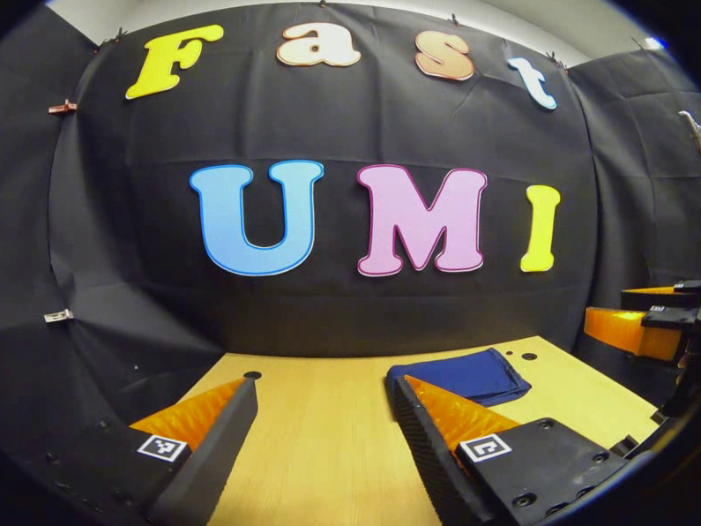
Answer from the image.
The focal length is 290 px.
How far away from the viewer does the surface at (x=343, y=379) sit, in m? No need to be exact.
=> 0.71 m
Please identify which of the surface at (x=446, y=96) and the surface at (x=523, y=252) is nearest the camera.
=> the surface at (x=446, y=96)
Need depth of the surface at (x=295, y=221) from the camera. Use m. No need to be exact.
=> 0.71 m
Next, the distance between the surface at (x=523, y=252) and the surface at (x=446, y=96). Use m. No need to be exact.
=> 0.59 m
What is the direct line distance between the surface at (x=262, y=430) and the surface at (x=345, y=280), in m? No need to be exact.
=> 0.49 m
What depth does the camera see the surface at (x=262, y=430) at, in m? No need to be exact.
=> 0.48 m
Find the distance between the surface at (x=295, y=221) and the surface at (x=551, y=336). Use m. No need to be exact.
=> 1.10 m
